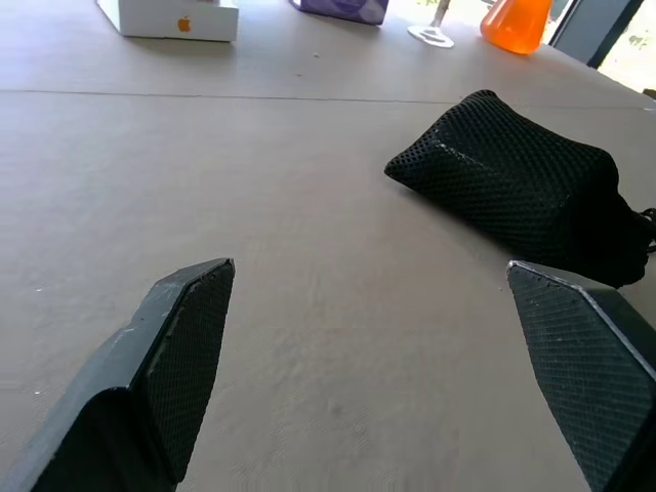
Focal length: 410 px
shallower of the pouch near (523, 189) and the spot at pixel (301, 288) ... the spot at pixel (301, 288)
